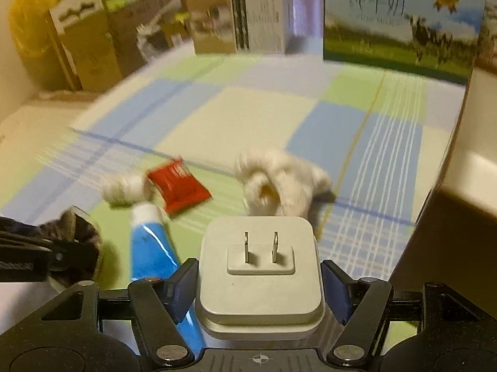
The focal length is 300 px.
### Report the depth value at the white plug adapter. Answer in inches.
4.7 inches.

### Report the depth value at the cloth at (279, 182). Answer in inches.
8.6 inches.

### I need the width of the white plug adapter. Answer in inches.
2.0 inches.

